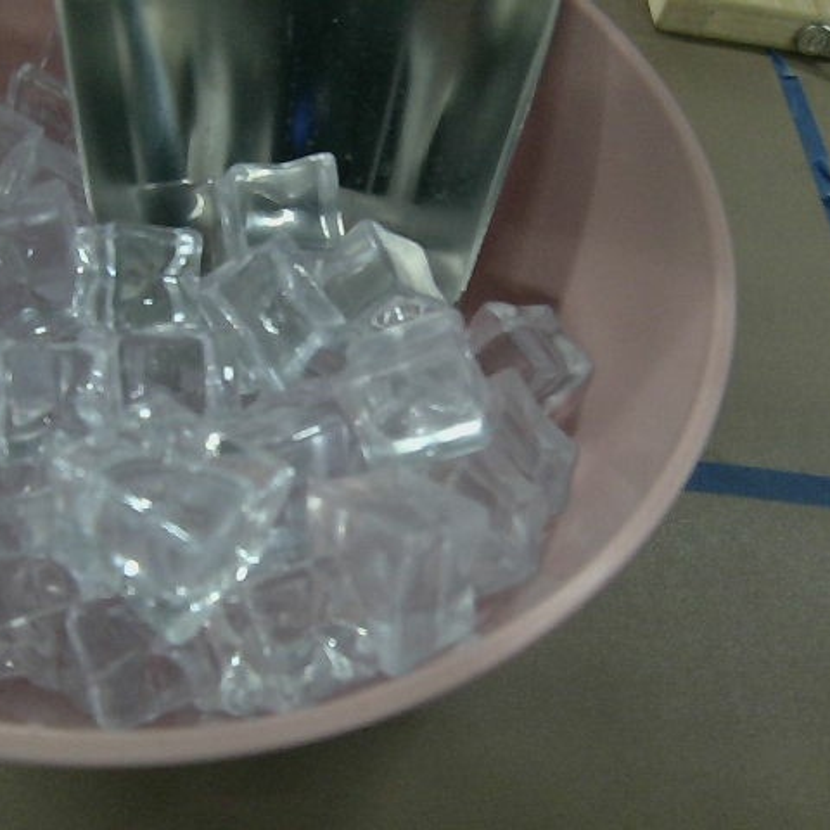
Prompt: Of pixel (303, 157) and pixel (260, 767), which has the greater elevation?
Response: pixel (303, 157)

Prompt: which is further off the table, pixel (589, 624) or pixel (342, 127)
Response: pixel (342, 127)

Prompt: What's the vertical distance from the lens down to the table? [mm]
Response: 199

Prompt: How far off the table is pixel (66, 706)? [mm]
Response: 62

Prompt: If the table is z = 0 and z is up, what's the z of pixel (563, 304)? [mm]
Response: 55

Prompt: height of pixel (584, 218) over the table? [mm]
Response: 68

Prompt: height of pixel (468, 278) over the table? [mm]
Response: 47

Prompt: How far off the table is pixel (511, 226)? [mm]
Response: 54

